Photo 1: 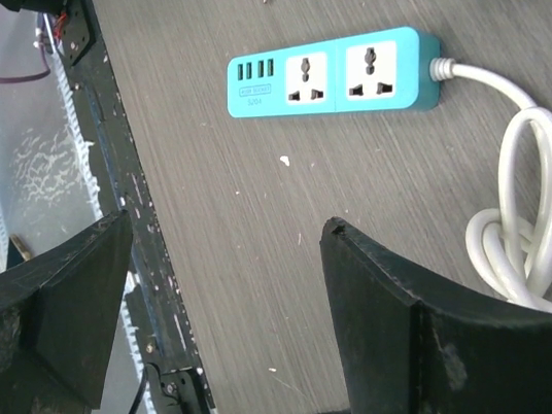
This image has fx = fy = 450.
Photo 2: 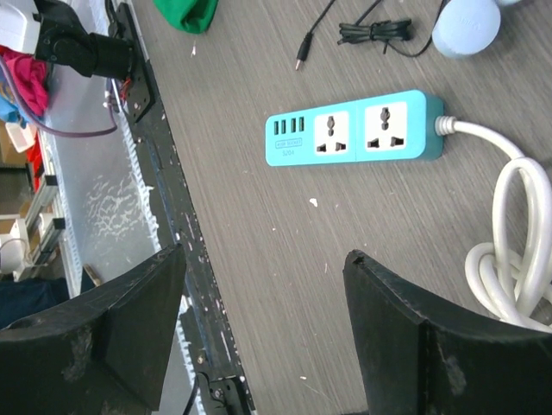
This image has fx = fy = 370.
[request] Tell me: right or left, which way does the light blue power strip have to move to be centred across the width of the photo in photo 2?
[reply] Left
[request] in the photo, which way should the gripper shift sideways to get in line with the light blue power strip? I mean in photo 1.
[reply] Right
